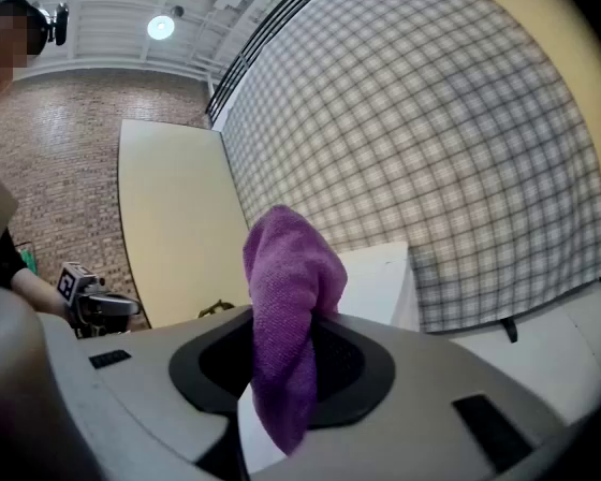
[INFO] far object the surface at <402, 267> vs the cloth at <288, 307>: The surface at <402, 267>
